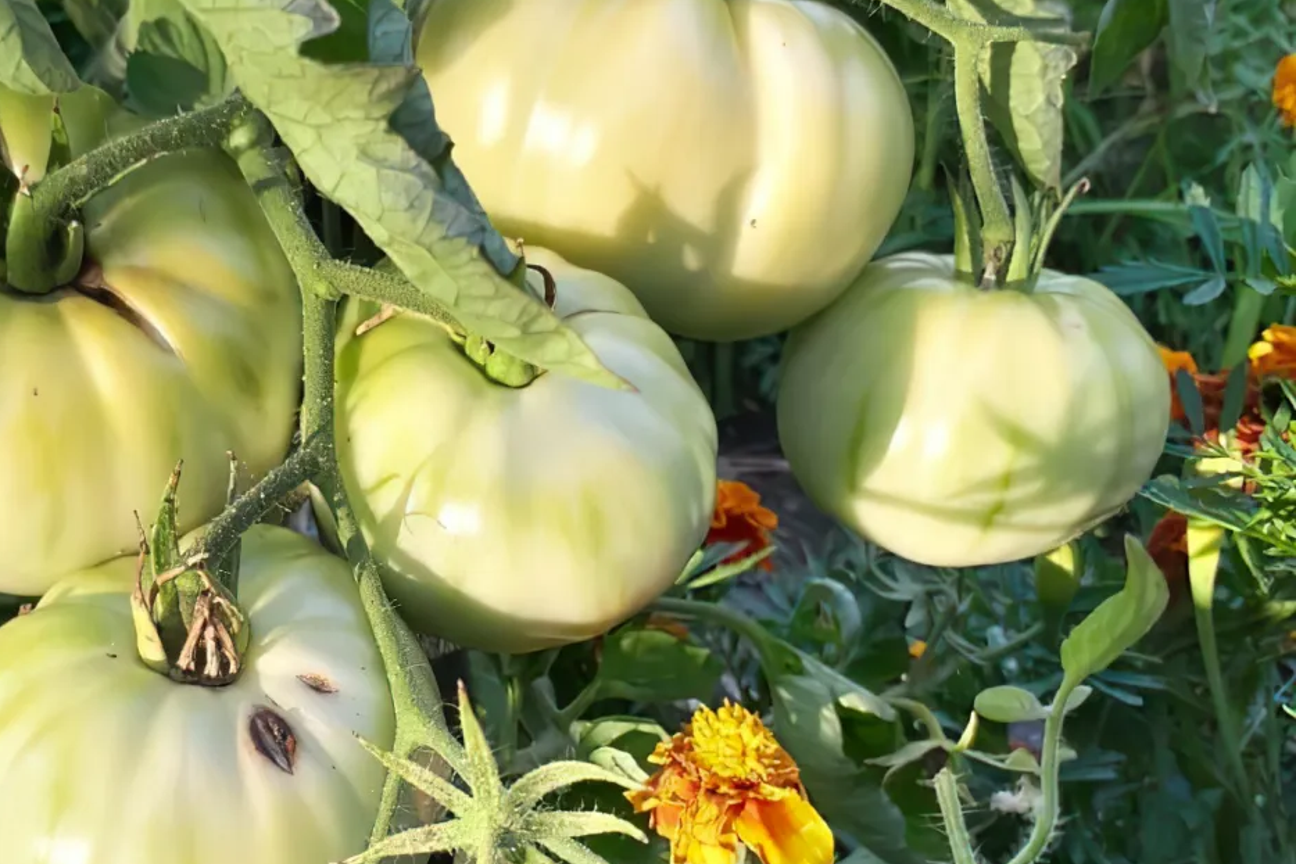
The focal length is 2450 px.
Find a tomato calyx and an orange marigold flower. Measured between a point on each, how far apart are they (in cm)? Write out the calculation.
Tomato calyx: pixel (188, 606), depth ~ 40.3 cm
Orange marigold flower: pixel (734, 800), depth ~ 43.4 cm
Gap in the image plane ~ 10.0 cm
Depth gap = 43.4 - 40.3 = 3.1 cm
Straight-line distance = sqrt(gap in the image plane**2 + depth gap**2) = sqrt(10.0**2 + 3.1**2) = 10.5 cm
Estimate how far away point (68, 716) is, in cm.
39.5
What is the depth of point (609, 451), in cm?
40.0
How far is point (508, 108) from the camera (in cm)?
42.8
